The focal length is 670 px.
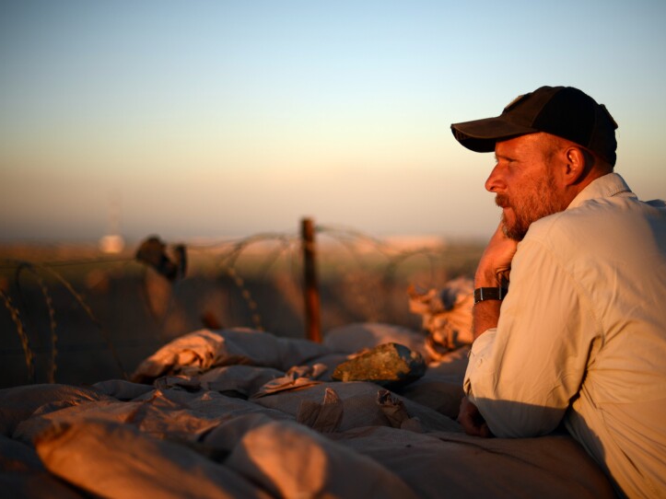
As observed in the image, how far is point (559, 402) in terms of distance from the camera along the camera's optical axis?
5.71ft

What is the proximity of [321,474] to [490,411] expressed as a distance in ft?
2.25

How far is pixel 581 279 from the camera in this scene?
64.1 inches

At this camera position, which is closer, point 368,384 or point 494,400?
point 494,400

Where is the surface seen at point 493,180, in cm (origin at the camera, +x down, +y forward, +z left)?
(-22, 211, -51)

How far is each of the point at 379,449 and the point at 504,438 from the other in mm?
364

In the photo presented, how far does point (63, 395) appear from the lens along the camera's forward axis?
7.86 ft

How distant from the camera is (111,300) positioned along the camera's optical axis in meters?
21.2

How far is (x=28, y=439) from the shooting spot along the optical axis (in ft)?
6.53

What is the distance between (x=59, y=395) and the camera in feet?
7.84

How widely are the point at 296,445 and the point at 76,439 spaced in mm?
463

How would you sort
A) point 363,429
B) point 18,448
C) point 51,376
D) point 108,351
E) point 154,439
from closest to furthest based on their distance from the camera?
point 154,439, point 18,448, point 363,429, point 51,376, point 108,351

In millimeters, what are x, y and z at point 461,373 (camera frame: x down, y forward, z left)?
(629, 3402, -654)

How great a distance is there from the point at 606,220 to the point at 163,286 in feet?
60.1

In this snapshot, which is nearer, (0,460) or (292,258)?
(0,460)

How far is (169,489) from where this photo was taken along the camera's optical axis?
128 cm

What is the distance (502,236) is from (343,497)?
1.21m

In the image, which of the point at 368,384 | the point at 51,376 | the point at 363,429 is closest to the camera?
the point at 363,429

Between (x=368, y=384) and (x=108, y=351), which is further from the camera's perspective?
(x=108, y=351)

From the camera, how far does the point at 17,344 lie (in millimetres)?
13092

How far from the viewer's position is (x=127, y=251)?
1077 centimetres

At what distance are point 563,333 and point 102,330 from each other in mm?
2700

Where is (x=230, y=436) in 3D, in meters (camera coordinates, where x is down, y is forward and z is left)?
(0.42, 1.53, 0.23)
